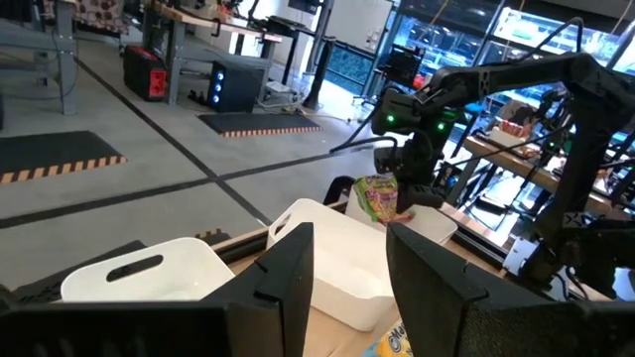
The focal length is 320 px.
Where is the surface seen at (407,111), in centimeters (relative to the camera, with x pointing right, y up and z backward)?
(14.2, 11.6, -52.4)

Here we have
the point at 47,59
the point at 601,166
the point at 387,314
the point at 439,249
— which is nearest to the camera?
the point at 439,249

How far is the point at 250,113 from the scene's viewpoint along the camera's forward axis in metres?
3.595

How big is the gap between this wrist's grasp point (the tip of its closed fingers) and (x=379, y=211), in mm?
510

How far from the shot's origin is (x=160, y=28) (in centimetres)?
286.1

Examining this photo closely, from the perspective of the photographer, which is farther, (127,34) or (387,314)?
(127,34)

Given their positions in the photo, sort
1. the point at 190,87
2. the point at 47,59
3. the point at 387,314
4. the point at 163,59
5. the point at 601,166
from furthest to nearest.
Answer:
1. the point at 190,87
2. the point at 163,59
3. the point at 47,59
4. the point at 601,166
5. the point at 387,314

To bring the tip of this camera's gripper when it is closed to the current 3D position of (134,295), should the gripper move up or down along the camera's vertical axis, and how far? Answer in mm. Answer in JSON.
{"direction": "down", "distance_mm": 106}

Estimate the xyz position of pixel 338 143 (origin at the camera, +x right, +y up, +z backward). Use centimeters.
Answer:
(20.6, 44.1, -362.7)

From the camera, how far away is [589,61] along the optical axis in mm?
486

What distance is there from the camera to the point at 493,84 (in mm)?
503

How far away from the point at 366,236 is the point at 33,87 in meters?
3.188

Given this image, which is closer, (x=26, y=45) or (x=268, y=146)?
(x=26, y=45)

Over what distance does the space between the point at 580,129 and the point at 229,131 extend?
2791 millimetres

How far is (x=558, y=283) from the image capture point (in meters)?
0.663

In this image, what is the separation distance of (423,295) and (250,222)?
1.883 metres

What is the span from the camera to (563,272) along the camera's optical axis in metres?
0.680

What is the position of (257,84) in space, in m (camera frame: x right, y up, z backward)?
(-0.676, 1.048, -3.443)

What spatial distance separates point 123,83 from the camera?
10.244 ft

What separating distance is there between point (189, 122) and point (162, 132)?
364 mm

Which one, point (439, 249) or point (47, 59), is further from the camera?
point (47, 59)

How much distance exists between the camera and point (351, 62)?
4.995 m

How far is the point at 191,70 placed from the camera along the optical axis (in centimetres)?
322.8

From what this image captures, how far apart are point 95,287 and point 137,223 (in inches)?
57.41

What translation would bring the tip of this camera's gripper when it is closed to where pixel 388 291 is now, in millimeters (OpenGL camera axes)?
(92, -145, -374)

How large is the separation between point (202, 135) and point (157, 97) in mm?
650

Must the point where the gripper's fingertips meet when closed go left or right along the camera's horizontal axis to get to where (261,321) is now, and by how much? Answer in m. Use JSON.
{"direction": "left", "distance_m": 0.019}
